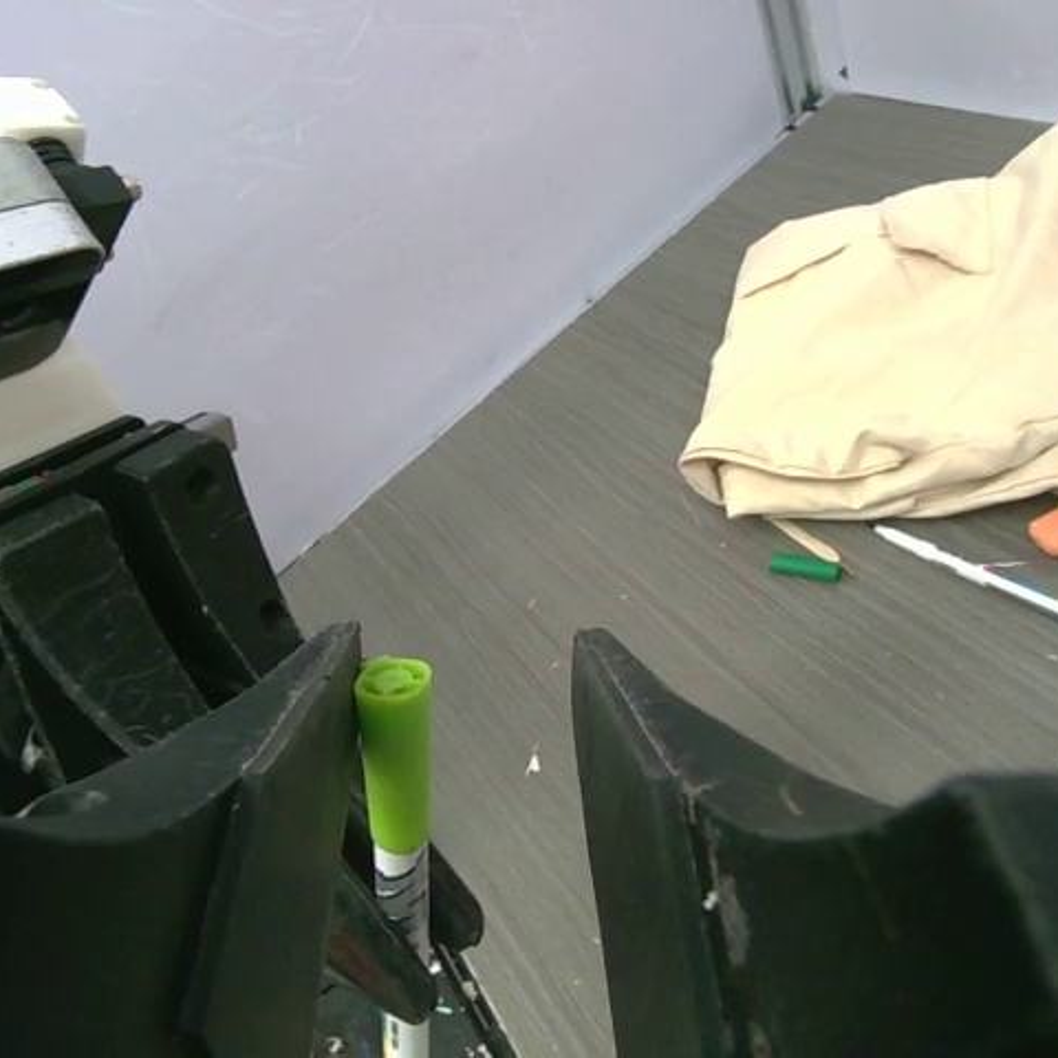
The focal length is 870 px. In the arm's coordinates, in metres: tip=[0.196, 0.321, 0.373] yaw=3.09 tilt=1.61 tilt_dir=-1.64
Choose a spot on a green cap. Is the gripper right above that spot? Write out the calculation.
Green cap: at (393, 684)
Spot straight below the gripper: (828, 1055)
Error right in the picture ≈ -0.007 m
Error up in the picture ≈ -0.012 m (as if seen from straight overhead; perspective puts the point's pixel above the landing spot)
Picture right, in the arm's axes = (cos(yaw), sin(yaw)) = (cos(3.09), sin(3.09)) = (-0.999, 0.052)
Picture up, in the arm's axes = (-sin(yaw), cos(yaw)) = (-0.052, -0.999)
Move = error right · picture right + error up · picture up = -0.007 · (-0.999, 0.052) + (-0.012) · (-0.052, -0.999) = (0.008, 0.012) m
Goal = tip + move = (0.196, 0.321) + (0.008, 0.012) = (0.204, 0.333) m
Distance to move = √(0.008² + 0.012²) = 0.014 m
Lined up (within 0.02 m)? 0.014 < 0.02, so yes
